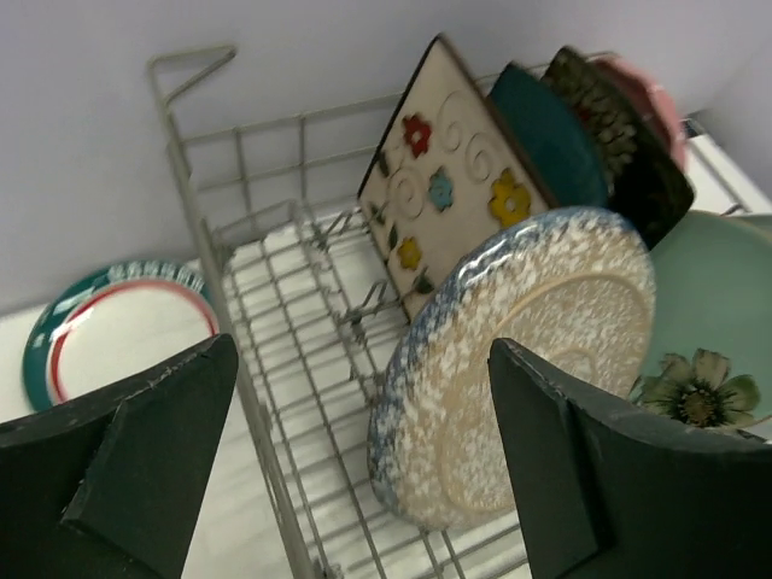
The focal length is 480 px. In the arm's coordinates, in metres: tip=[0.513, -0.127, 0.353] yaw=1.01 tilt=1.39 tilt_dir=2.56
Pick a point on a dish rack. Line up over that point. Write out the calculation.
Dish rack: pixel (317, 326)
Going straight down, the gripper lands at: (333, 480)
Offset right in the image ≈ -0.023 m
Offset up in the image ≈ 0.152 m
Image right, in the arm's axes = (cos(yaw), sin(yaw)) = (cos(1.01), sin(1.01)) = (0.532, 0.847)
Image up, in the arm's axes = (-sin(yaw), cos(yaw)) = (-0.847, 0.532)
Move = offset right · image right + offset up · image up = -0.023 · (0.532, 0.847) + 0.152 · (-0.847, 0.532) = (-0.141, 0.061) m
New position = tip + move = (0.513, -0.127) + (-0.141, 0.061) = (0.372, -0.066) m
Distance to move = √((-0.141)² + 0.061²) = 0.154 m
Lined up already (within 0.02 m)? 0.154 ≥ 0.02, so no
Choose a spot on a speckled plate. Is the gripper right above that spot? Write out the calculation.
Speckled plate: pixel (561, 284)
Going straight down, the gripper lands at: (333, 480)
Offset right in the image ≈ 0.130 m
Offset up in the image ≈ 0.090 m
Image right, in the arm's axes = (cos(yaw), sin(yaw)) = (cos(1.01), sin(1.01)) = (0.532, 0.847)
Image up, in the arm's axes = (-sin(yaw), cos(yaw)) = (-0.847, 0.532)
Move = offset right · image right + offset up · image up = 0.130 · (0.532, 0.847) + 0.090 · (-0.847, 0.532) = (-0.007, 0.158) m
New position = tip + move = (0.513, -0.127) + (-0.007, 0.158) = (0.506, 0.031) m
Distance to move = √((-0.007)² + 0.158²) = 0.158 m
Lined up (within 0.02 m)? 0.158 ≥ 0.02, so no
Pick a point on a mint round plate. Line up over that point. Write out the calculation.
Mint round plate: pixel (706, 376)
Going straight down, the gripper lands at: (333, 480)
Offset right in the image ≈ 0.327 m
Offset up in the image ≈ 0.084 m
Image right, in the arm's axes = (cos(yaw), sin(yaw)) = (cos(1.01), sin(1.01)) = (0.532, 0.847)
Image up, in the arm's axes = (-sin(yaw), cos(yaw)) = (-0.847, 0.532)
Move = offset right · image right + offset up · image up = 0.327 · (0.532, 0.847) + 0.084 · (-0.847, 0.532) = (0.103, 0.322) m
New position = tip + move = (0.513, -0.127) + (0.103, 0.322) = (0.616, 0.195) m
Distance to move = √(0.103² + 0.322²) = 0.338 m
Lined up already (within 0.02 m)? 0.338 ≥ 0.02, so no
